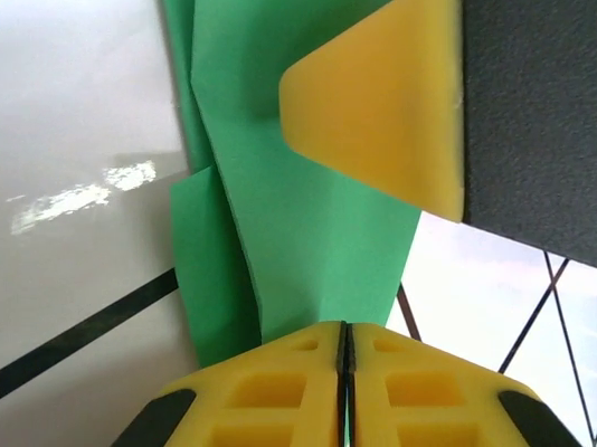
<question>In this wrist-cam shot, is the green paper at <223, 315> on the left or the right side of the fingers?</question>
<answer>left</answer>
